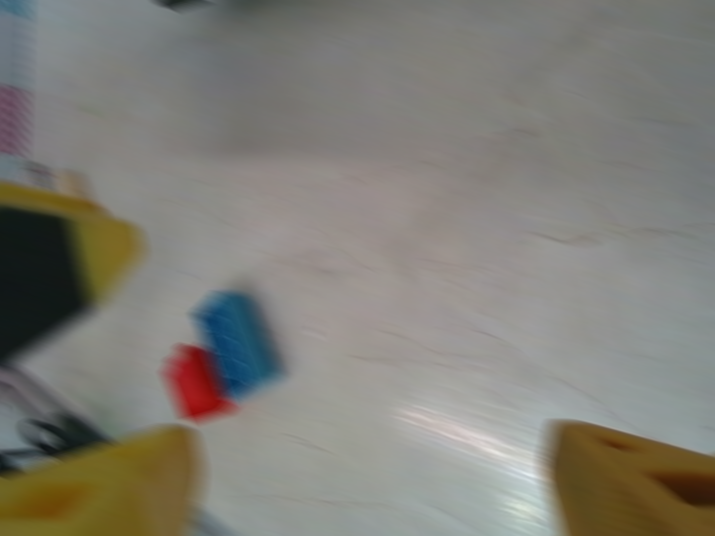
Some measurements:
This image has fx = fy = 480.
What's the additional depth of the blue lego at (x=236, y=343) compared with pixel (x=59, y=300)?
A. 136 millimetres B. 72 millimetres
A

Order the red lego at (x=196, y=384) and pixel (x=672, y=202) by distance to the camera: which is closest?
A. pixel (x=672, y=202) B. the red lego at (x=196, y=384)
A

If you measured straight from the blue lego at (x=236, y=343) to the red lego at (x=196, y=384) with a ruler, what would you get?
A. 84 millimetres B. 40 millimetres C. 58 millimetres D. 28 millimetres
B

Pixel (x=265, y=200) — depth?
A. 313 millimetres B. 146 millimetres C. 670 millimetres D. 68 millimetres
A

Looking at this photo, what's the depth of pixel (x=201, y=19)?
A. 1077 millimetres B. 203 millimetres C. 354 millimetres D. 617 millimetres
C

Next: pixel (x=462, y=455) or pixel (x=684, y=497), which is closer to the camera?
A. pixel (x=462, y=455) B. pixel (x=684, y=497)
B

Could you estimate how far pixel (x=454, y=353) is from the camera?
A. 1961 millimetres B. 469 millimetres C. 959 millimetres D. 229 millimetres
D

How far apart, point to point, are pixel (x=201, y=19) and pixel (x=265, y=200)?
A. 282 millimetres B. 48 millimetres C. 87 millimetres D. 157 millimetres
D

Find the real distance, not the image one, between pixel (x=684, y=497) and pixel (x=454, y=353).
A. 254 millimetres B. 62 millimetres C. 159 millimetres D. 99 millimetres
C

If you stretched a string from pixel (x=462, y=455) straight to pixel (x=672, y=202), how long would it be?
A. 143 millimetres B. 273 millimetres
A

